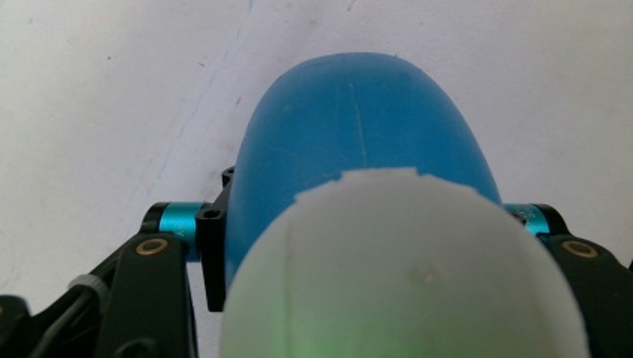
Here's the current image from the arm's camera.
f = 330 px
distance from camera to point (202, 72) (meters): 0.234
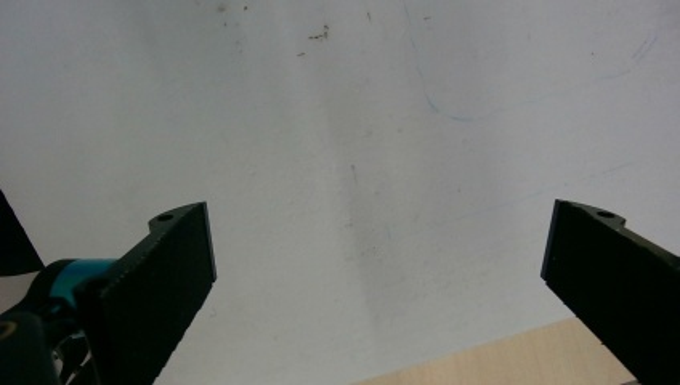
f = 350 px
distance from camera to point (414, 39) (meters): 0.237
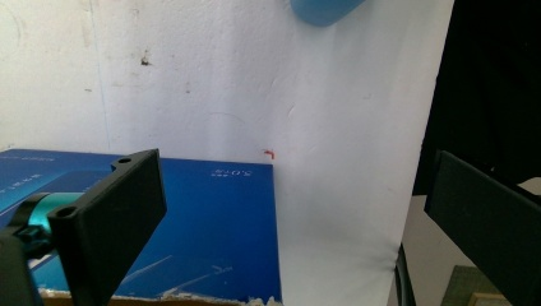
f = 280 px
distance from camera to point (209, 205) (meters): 0.180
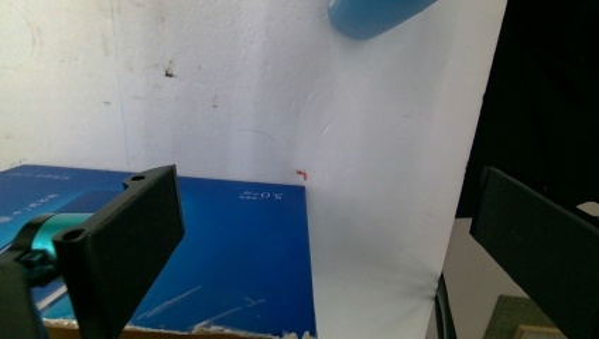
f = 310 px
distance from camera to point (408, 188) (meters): 0.276
